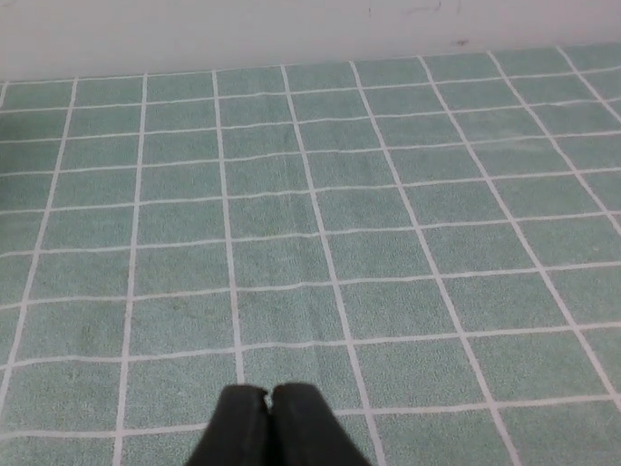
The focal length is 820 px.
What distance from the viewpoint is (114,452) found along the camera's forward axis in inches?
11.84

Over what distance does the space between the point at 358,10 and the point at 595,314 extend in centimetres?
30.1

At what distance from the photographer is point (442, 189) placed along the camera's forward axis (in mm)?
444

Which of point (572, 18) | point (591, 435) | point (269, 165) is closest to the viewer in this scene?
point (591, 435)

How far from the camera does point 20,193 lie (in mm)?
447

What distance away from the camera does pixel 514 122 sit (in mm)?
501

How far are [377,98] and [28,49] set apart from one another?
24.5 cm

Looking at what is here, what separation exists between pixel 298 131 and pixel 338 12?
125 millimetres

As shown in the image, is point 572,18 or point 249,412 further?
point 572,18

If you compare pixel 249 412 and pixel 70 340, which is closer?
pixel 249 412

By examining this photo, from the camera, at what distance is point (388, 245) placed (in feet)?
1.325

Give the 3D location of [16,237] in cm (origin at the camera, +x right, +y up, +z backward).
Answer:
(-15.1, -0.3, -41.3)

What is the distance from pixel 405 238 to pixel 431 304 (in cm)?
5.0

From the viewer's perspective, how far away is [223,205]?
0.436 m

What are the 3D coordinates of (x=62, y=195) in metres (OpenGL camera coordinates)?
(-0.137, 0.021, -0.445)

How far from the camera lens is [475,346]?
345 millimetres

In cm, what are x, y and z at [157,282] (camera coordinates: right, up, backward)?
(-7.2, -2.3, -38.2)

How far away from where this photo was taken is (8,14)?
54.5 centimetres

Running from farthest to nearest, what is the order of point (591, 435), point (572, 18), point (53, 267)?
point (572, 18), point (53, 267), point (591, 435)

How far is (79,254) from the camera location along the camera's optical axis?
40.2cm

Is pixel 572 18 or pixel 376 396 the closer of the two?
pixel 376 396

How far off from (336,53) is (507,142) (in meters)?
0.166

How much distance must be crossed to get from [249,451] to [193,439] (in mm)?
221
